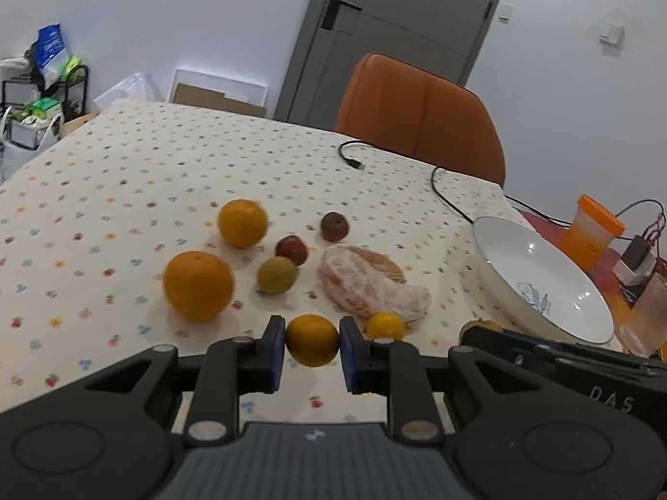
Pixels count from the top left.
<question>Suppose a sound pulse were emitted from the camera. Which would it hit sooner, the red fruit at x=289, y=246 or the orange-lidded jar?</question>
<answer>The red fruit.</answer>
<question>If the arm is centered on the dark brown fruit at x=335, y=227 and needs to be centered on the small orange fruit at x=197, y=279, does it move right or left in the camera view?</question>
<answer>Left.</answer>
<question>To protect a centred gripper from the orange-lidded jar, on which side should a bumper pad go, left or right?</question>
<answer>Right.</answer>
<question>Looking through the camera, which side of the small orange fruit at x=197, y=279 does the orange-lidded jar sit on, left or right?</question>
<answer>Right.</answer>
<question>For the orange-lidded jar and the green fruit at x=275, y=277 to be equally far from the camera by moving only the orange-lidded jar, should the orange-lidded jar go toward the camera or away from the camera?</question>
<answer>Toward the camera.</answer>
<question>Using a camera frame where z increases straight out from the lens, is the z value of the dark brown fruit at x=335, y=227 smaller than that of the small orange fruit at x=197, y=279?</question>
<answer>No.</answer>
